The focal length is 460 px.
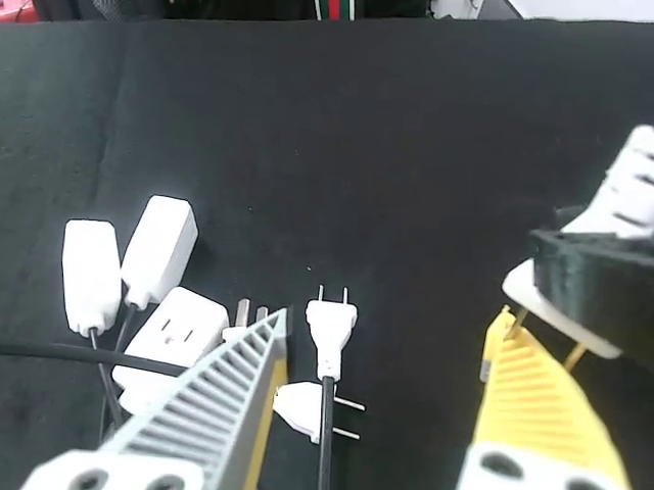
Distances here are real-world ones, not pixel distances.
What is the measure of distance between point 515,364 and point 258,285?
0.163 metres

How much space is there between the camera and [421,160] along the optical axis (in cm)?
31.5

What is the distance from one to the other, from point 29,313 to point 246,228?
0.381ft

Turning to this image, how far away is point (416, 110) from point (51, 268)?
262 mm

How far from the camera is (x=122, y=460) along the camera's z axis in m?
0.073

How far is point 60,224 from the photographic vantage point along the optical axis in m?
0.261

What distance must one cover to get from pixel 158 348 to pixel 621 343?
0.174m

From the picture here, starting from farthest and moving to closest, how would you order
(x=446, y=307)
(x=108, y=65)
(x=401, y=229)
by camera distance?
1. (x=108, y=65)
2. (x=401, y=229)
3. (x=446, y=307)

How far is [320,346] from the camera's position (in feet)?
0.701

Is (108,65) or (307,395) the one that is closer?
(307,395)

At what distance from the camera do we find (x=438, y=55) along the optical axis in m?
0.396

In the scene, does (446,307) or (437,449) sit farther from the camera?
(446,307)

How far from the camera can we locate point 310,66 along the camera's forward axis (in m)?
0.372

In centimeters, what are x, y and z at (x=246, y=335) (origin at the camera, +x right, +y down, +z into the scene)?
(-1.6, 2.3, 10.9)

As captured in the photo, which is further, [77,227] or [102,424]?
[77,227]

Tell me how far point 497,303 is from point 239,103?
220 millimetres

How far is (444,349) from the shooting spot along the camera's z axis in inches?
9.14

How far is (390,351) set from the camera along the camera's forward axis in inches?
9.02

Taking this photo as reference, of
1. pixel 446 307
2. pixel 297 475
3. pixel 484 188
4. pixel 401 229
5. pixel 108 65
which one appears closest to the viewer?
pixel 297 475

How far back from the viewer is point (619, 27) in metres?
0.451

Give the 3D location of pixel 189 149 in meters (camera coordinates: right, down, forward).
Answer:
(-0.083, -0.059, 0.305)

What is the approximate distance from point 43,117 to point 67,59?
68 millimetres

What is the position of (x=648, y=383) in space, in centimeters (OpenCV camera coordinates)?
(16.4, 7.1, 22.9)
